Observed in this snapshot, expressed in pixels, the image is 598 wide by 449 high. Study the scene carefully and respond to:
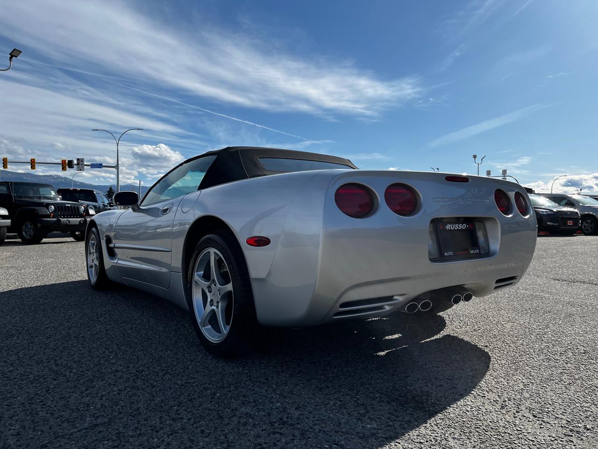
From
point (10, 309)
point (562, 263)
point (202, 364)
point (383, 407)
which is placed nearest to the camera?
point (383, 407)

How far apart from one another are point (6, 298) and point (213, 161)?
9.41 ft

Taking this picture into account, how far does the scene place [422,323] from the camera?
3518mm

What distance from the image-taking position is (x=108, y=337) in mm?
3180

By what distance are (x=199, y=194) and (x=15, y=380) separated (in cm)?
152

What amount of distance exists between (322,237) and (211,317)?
1142 millimetres

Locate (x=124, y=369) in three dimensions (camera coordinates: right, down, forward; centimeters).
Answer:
(-101, 84, 258)

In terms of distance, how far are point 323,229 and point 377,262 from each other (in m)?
0.35

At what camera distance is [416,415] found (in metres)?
2.01

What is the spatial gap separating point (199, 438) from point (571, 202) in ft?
62.5

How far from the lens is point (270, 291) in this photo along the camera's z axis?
236cm

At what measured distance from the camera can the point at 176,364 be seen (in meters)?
2.66

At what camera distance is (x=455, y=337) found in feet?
10.4

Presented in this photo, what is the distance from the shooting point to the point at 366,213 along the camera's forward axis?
232 cm

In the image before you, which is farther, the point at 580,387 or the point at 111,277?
the point at 111,277

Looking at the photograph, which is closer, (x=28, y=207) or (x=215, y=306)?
(x=215, y=306)

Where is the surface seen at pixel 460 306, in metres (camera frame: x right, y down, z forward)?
(1.52, 0.77, 4.18)

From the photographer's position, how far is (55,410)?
6.81 ft

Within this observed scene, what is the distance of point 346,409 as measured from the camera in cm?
207

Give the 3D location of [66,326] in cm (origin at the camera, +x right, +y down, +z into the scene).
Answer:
(-181, 79, 346)

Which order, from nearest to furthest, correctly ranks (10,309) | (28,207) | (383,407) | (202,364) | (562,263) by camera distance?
(383,407), (202,364), (10,309), (562,263), (28,207)

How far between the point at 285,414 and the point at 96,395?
0.97 m
